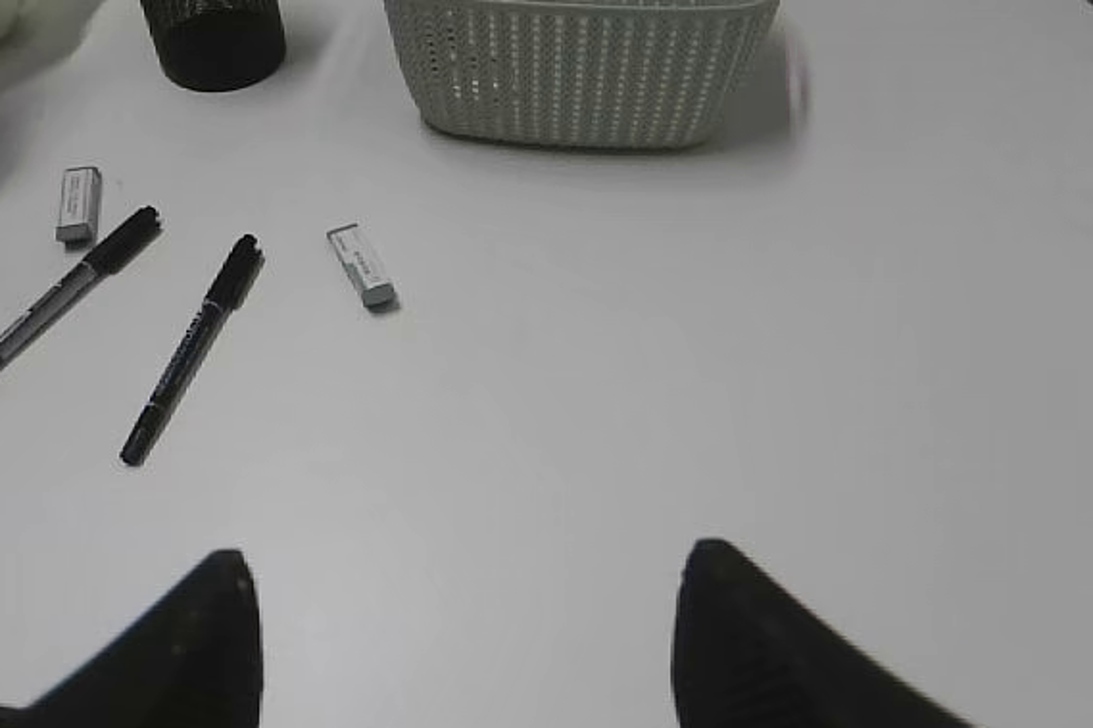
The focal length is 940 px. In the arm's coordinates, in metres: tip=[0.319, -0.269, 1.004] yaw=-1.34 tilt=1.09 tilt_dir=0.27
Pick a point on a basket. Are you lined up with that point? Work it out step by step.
Basket: at (519, 72)
Spot straight below the gripper: below the image
Error right in the image ~ 0.019 m
Error up in the image ~ 0.383 m
Image right, in the arm's axes = (cos(yaw), sin(yaw)) = (cos(-1.34), sin(-1.34)) = (0.229, -0.973)
Image up, in the arm's axes = (-sin(yaw), cos(yaw)) = (0.973, 0.229)
Move = error right * image right + error up * image up = 0.019 * (0.229, -0.973) + 0.383 * (0.973, 0.229) = (0.377, 0.069) m
New position = tip + move = (0.319, -0.269) + (0.377, 0.069) = (0.696, -0.200) m
Distance to move = sqrt(0.377**2 + 0.069**2) = 0.383 m
Lined up (within 0.02 m)? 0.383 >= 0.02, so no
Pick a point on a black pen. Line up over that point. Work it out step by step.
Black pen: at (129, 239)
Spot straight below the gripper: below the image
Error right in the image ~ -0.182 m
Error up in the image ~ 0.316 m
Image right, in the arm's axes = (cos(yaw), sin(yaw)) = (cos(-1.34), sin(-1.34)) = (0.229, -0.973)
Image up, in the arm's axes = (-sin(yaw), cos(yaw)) = (0.973, 0.229)
Move = error right * image right + error up * image up = -0.182 * (0.229, -0.973) + 0.316 * (0.973, 0.229) = (0.266, 0.249) m
New position = tip + move = (0.319, -0.269) + (0.266, 0.249) = (0.585, -0.020) m
Distance to move = sqrt(0.266**2 + 0.249**2) = 0.364 m
Lined up already (within 0.02 m)? 0.364 >= 0.02, so no
